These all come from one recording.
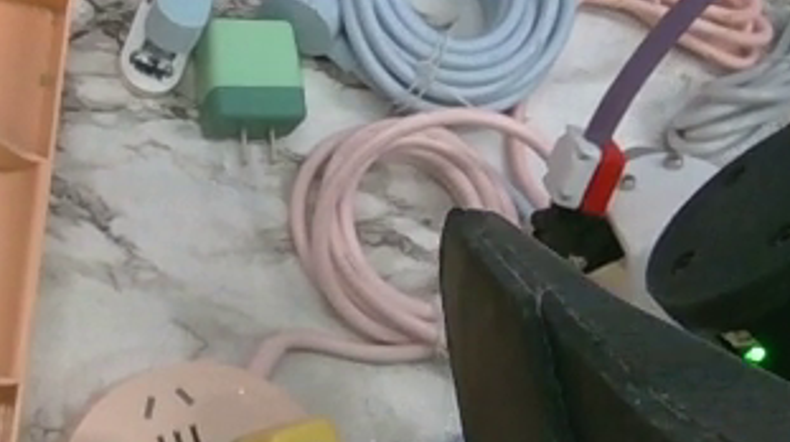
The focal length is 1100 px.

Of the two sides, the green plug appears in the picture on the left.
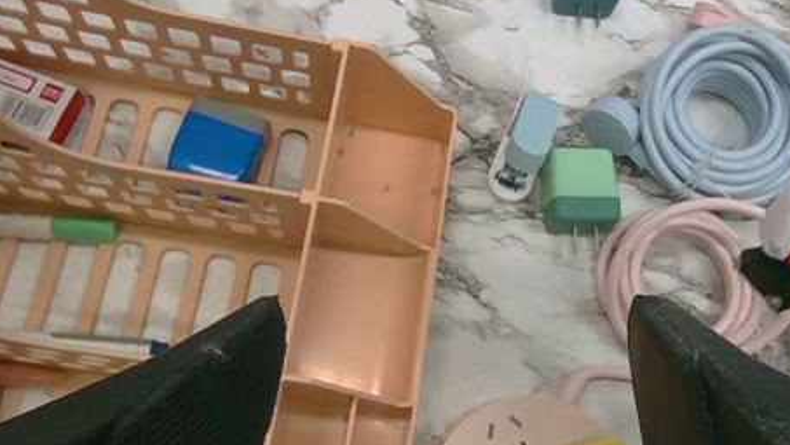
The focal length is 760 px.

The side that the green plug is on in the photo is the right.
